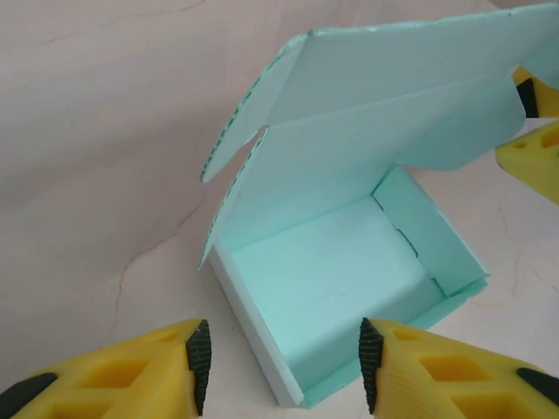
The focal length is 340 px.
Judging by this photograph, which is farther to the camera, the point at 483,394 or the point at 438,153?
the point at 438,153

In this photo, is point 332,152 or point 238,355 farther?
point 238,355

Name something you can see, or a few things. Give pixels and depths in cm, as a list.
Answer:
- pale bench [88,131]: 25.9 cm
- paper box [333,271]: 24.2 cm

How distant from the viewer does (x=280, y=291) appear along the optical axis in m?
0.23

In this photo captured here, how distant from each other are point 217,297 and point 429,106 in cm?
16.2

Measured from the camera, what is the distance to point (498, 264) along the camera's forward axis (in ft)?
0.93

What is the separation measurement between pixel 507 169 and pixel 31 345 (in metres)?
0.27

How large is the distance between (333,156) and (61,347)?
17.5cm

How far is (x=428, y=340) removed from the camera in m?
0.08

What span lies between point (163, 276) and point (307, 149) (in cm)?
13.0

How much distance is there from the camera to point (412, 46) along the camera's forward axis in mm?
109

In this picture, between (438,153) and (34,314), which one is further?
(438,153)

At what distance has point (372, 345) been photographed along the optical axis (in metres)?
0.08

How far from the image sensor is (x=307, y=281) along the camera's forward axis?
0.770ft

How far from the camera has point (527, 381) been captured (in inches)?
2.32

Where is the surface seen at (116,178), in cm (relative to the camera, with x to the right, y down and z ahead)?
(-11.6, -2.2, 24.4)

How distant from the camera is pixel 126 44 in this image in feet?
1.04

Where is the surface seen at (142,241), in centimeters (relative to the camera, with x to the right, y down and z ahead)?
(-9.0, 2.1, 22.4)
